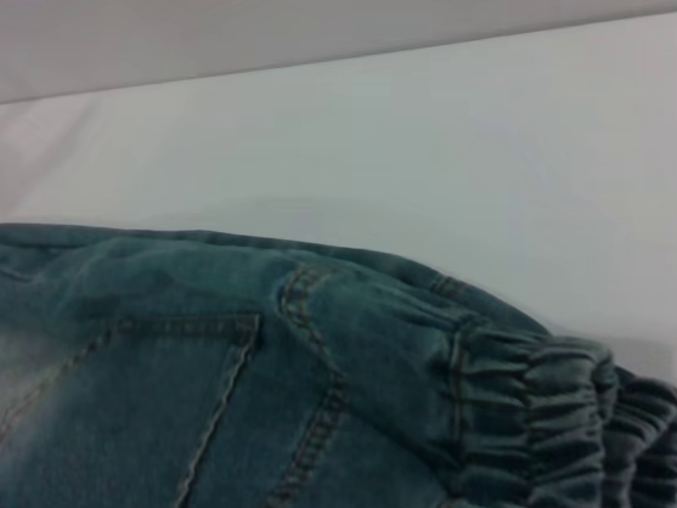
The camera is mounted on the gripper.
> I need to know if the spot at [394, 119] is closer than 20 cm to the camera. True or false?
false
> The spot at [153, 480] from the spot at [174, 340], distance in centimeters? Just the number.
6.1
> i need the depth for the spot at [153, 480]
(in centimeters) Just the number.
29.7
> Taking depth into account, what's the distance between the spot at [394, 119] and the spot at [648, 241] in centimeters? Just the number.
14.1
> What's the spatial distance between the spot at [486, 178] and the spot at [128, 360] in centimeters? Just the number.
17.9
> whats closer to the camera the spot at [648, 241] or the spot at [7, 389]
spot at [648, 241]
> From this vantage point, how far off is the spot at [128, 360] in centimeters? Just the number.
33.5
